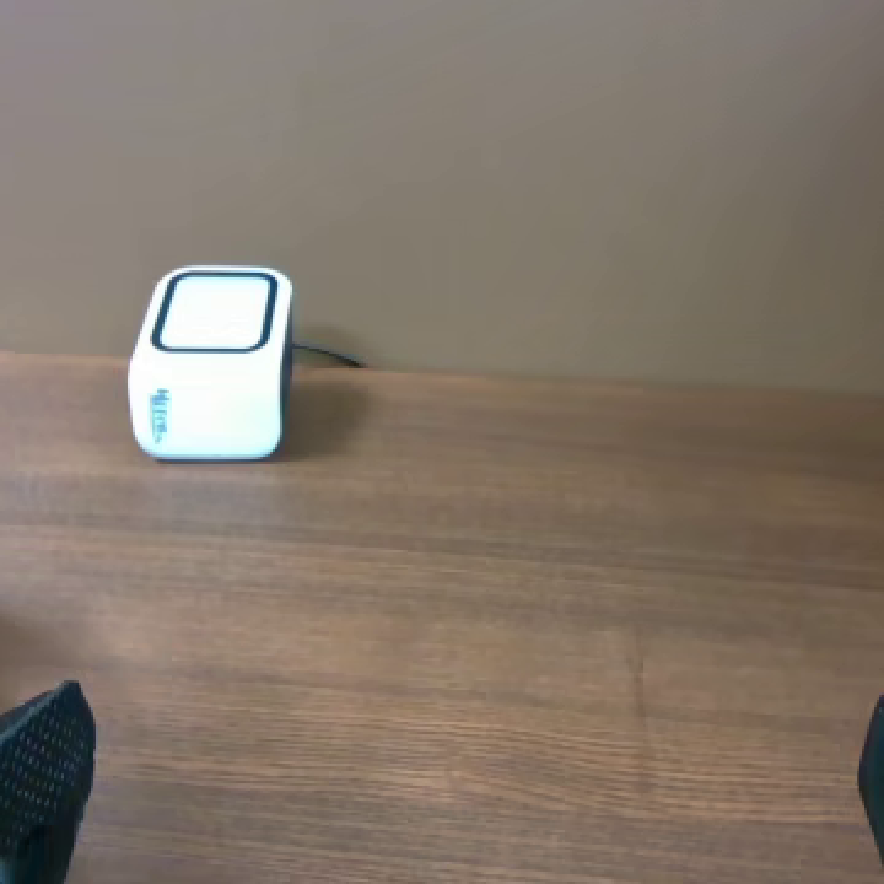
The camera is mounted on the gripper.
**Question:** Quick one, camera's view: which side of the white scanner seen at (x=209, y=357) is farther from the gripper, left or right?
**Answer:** left

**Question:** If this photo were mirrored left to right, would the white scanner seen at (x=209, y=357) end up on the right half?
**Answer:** yes

